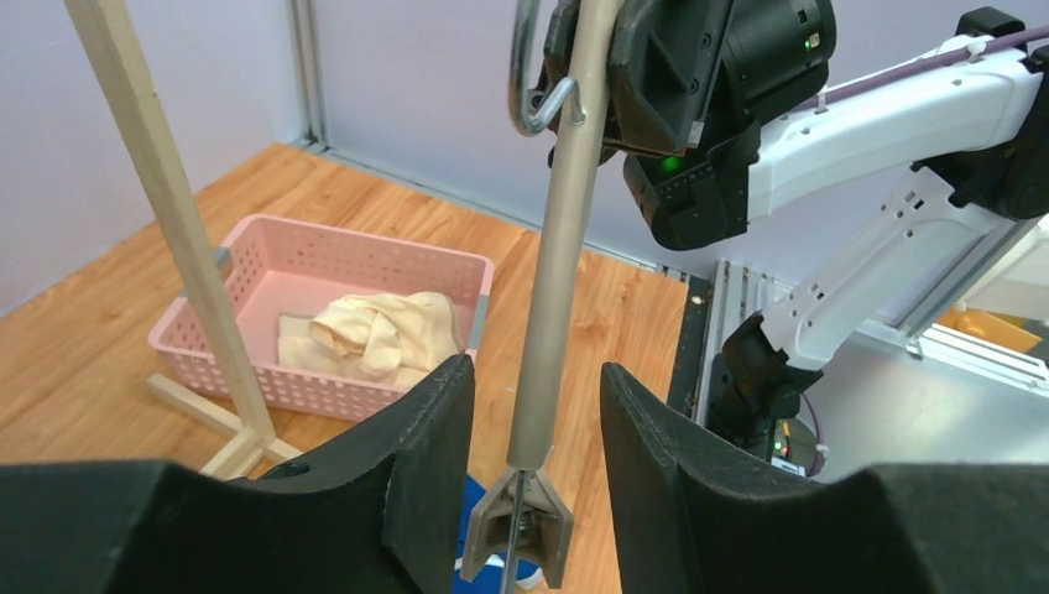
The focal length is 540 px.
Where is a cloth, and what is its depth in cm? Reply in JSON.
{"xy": [380, 339], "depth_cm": 52.6}
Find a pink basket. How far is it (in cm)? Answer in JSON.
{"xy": [303, 262], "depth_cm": 66.0}
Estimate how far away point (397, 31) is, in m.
0.79
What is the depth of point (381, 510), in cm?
7.0
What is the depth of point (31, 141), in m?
0.53
